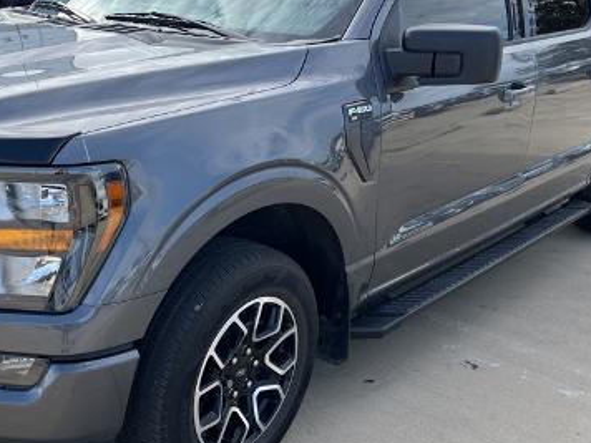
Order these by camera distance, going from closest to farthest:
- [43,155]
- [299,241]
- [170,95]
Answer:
[43,155] < [170,95] < [299,241]

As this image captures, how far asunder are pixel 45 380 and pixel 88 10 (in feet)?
6.25

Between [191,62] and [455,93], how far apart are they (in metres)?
1.21

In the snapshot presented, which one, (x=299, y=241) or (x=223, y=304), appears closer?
(x=223, y=304)

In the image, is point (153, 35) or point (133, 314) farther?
point (153, 35)

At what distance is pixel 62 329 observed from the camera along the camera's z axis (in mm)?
2138

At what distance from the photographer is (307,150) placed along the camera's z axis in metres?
2.75

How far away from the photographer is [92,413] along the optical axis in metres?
2.25

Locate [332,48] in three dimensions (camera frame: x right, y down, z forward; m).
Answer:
(0.12, -0.58, 2.95)

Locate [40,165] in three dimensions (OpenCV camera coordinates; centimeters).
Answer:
(-62, -14, 207)

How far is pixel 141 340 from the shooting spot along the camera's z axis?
2.39 metres

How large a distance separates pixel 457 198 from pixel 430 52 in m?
0.89

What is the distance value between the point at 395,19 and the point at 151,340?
5.02ft

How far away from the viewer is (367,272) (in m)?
3.22

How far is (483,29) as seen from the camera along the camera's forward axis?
2904 mm

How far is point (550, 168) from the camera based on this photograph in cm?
449

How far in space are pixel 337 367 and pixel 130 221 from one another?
178 centimetres

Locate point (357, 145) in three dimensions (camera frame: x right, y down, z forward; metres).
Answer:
(0.21, -0.26, 2.96)

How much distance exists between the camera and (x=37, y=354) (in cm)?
216

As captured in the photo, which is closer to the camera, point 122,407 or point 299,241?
point 122,407

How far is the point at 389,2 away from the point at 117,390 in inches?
67.7

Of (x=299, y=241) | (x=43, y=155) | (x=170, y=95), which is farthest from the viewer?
(x=299, y=241)

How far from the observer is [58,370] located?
217 centimetres
